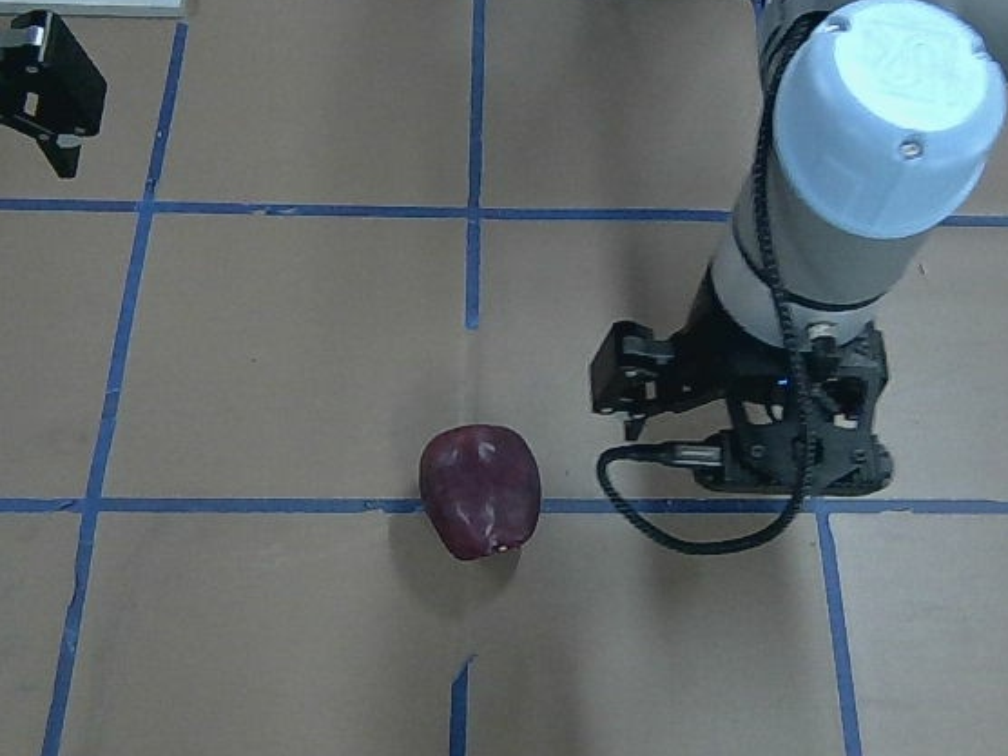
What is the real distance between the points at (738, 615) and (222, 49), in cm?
61.1
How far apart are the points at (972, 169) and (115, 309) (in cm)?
67.2
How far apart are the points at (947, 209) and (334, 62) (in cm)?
68.8
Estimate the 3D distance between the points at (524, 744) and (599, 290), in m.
0.332
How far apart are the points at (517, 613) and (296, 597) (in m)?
0.144
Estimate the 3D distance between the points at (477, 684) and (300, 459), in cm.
19.7
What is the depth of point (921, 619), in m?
0.831
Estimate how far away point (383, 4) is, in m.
1.069
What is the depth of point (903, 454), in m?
0.895
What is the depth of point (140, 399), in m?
0.881
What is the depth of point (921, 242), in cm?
47.4
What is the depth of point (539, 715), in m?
0.787
